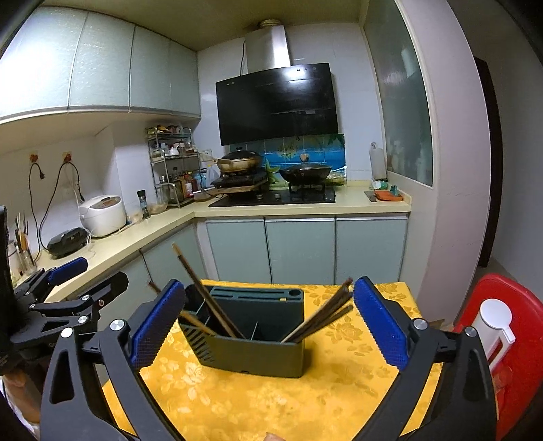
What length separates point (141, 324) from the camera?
0.07 meters

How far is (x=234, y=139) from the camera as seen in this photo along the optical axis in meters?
1.43

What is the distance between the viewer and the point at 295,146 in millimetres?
1461

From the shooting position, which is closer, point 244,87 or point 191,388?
point 191,388

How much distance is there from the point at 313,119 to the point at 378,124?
48.6 cm

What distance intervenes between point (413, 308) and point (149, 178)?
1.58m

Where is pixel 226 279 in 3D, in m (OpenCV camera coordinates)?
(-0.291, 0.380, 1.308)

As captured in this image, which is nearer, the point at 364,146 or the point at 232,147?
the point at 364,146

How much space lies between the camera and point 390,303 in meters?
0.08

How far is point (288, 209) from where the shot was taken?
1.05m

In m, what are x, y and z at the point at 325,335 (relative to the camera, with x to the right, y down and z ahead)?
(0.117, 0.248, 0.398)

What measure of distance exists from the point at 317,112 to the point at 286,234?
0.82 metres

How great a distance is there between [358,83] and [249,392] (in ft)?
5.60

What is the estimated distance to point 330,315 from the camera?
0.22m

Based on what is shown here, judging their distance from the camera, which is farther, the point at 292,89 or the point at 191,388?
the point at 292,89

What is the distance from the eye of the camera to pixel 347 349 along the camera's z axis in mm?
349

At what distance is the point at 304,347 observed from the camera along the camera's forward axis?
1.232 ft

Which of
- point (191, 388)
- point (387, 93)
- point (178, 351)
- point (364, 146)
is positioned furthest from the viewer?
point (364, 146)

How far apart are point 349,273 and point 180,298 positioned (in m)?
1.10

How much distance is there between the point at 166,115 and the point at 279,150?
2.842ft

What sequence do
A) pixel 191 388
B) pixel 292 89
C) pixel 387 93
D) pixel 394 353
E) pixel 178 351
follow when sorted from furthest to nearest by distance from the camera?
1. pixel 292 89
2. pixel 387 93
3. pixel 178 351
4. pixel 191 388
5. pixel 394 353

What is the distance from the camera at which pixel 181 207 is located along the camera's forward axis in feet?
4.46

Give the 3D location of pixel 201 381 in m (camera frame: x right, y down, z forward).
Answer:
(-0.132, 0.308, 0.299)
